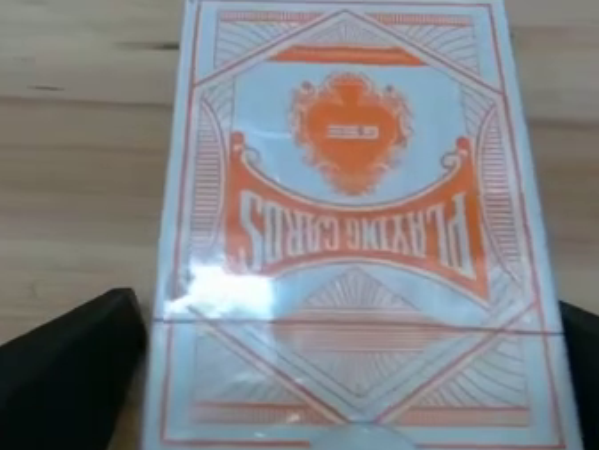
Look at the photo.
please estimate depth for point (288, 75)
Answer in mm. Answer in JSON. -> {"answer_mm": 111}
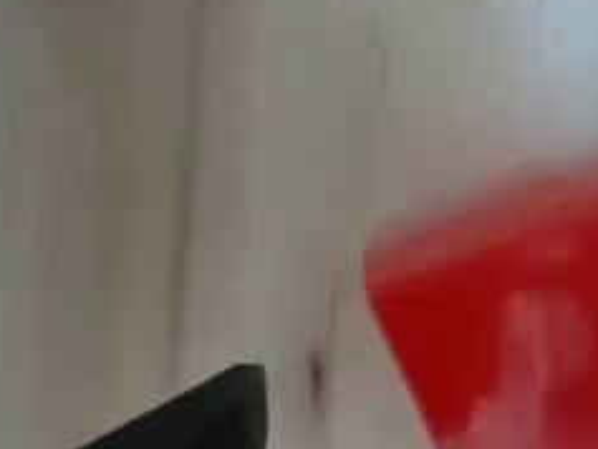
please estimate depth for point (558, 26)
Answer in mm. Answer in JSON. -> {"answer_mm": 130}
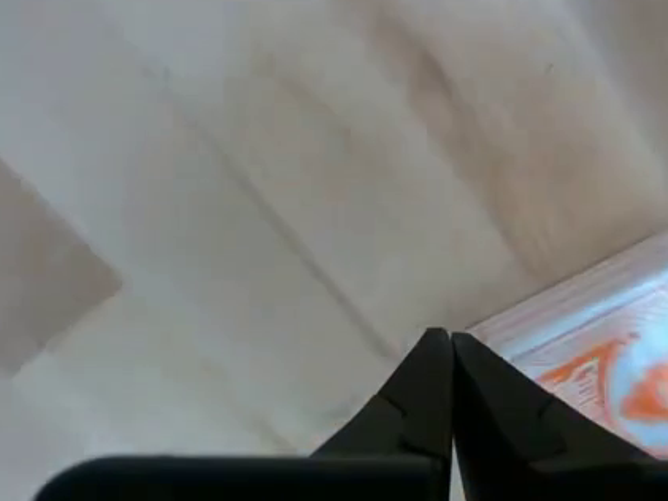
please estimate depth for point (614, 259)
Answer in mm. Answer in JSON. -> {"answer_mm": 130}
